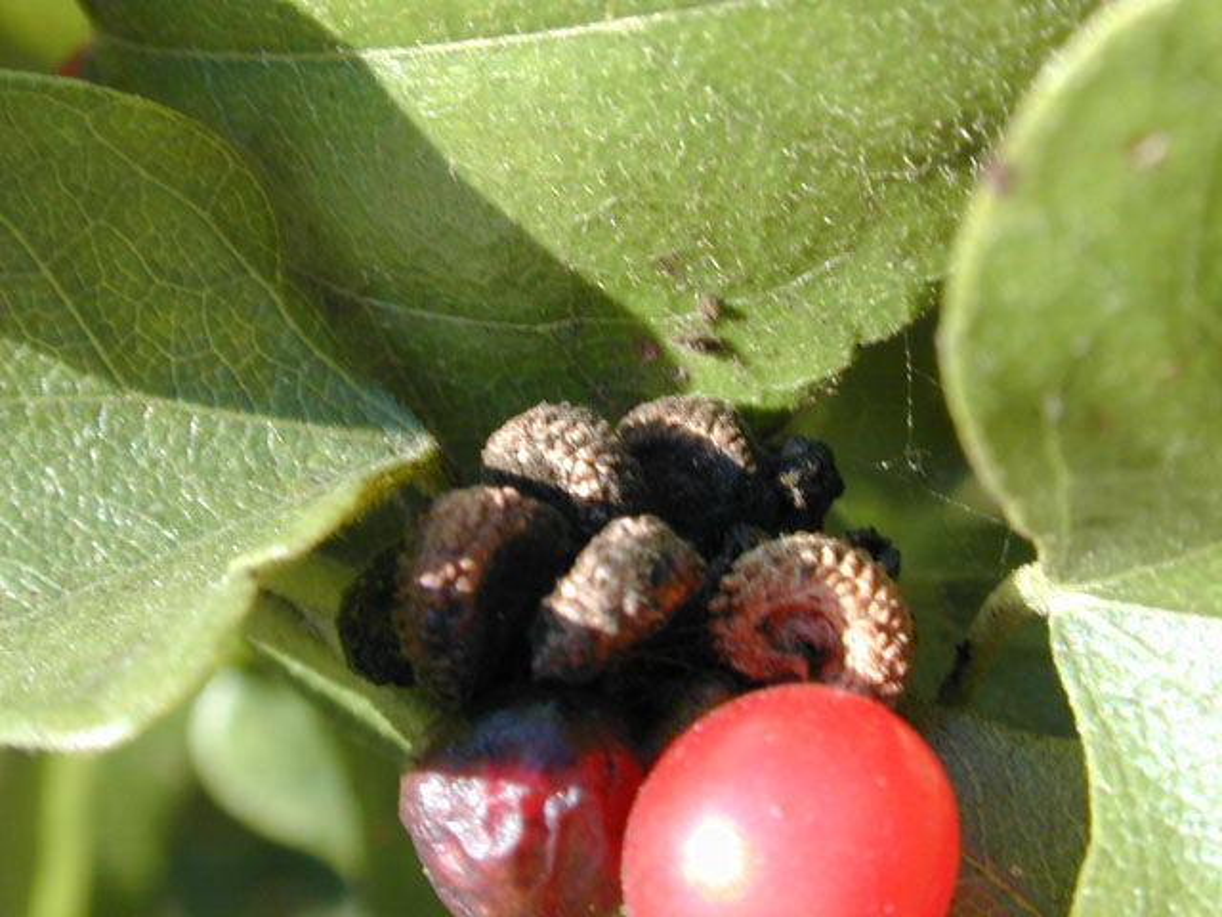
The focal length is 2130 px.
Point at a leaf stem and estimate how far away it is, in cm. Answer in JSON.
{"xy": [993, 631], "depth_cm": 5.2}
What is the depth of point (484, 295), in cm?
5.4
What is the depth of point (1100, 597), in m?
0.05
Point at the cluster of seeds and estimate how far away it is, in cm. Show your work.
Location: (640, 564)
Endpoints: (358, 591), (896, 556)
Span in the image = √((896 − 358)² + (591 − 556)²) = 539 px
Actual span ≈ 1.2 cm
Distance = focal length × actual span / span in the image = 2130 × 1.2 / 539 = 4.7 cm
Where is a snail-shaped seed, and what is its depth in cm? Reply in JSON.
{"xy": [476, 587], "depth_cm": 4.7}
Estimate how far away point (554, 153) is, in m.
0.05
